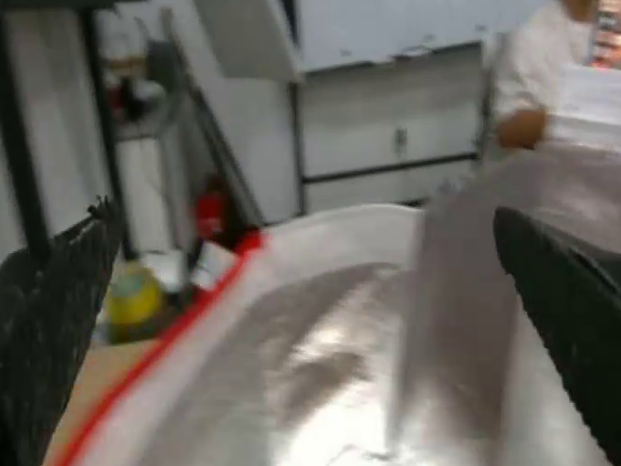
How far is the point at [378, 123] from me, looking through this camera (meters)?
~2.906 meters

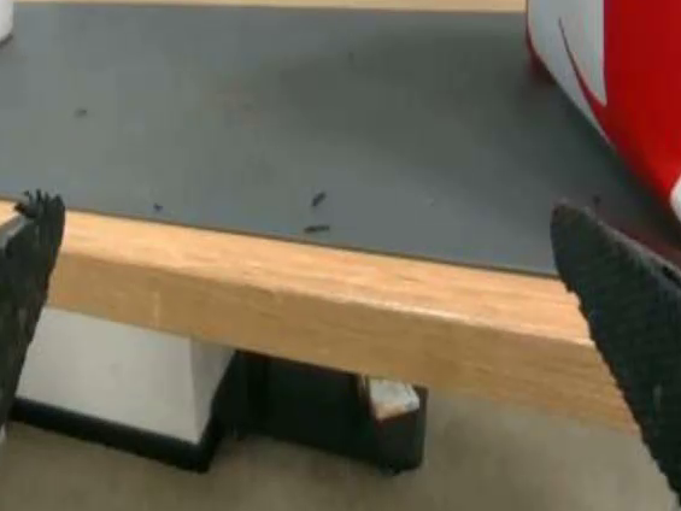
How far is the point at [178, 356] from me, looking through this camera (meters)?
~1.131 meters

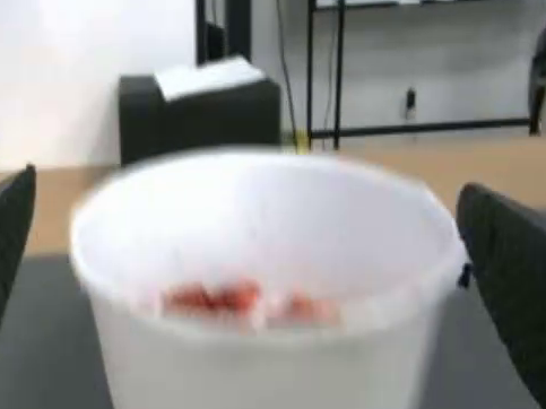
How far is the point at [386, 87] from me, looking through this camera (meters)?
~3.184 meters

